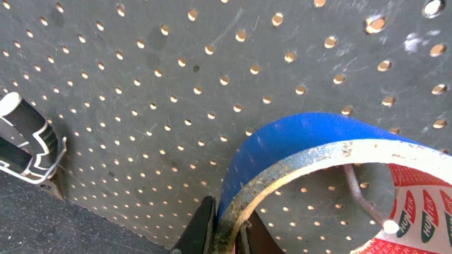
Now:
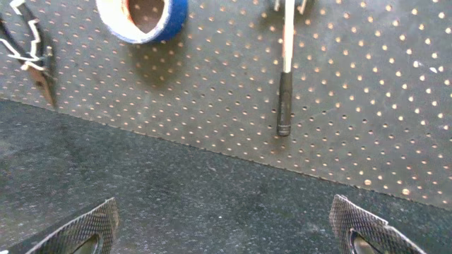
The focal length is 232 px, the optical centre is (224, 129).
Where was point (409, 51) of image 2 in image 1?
out of view
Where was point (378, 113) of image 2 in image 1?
out of view
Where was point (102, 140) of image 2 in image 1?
out of view
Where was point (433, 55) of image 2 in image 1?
out of view
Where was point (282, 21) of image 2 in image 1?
out of view
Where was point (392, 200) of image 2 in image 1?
out of view
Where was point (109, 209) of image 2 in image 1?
on the gripper
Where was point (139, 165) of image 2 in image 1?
out of view
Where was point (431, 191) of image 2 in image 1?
out of view
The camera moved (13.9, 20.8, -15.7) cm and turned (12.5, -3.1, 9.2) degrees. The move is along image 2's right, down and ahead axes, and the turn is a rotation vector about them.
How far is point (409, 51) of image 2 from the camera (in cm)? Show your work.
Same point in image 1: out of view, so can't triangulate
Depth by eye ~ 25.7 cm
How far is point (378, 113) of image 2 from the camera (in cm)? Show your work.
Same point in image 1: out of view, so can't triangulate
Depth by eye ~ 29.1 cm
